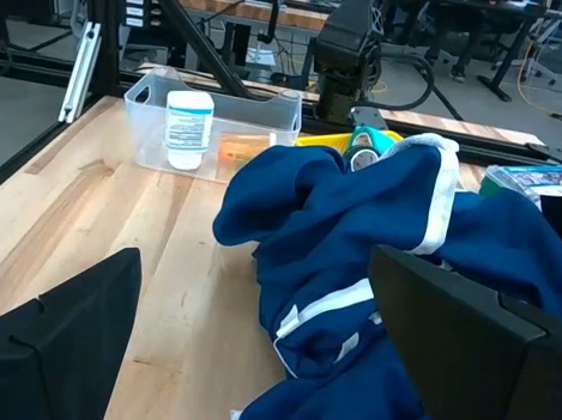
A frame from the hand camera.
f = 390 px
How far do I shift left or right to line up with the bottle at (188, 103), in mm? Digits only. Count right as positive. -53
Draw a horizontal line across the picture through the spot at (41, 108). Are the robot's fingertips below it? yes
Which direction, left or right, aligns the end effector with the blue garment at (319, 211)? right
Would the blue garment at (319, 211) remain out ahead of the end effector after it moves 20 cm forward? no
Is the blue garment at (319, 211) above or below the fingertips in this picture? above
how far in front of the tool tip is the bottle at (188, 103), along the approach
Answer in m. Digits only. 0.330
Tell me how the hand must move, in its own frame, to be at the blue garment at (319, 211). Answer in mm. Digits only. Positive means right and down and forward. 41, 27, 112
